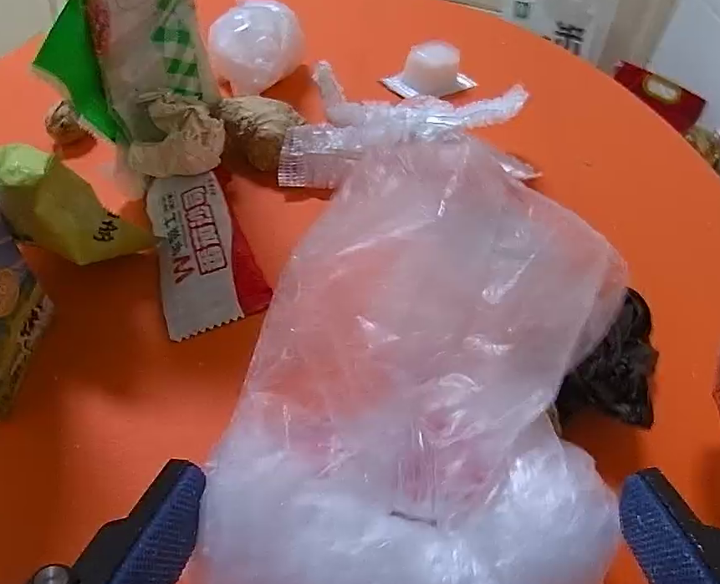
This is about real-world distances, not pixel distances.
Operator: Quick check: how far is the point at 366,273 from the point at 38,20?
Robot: 201.7 centimetres
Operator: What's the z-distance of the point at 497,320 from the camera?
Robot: 13.2 centimetres
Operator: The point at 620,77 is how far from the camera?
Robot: 107.2 centimetres
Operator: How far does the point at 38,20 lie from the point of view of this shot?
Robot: 144.8 centimetres
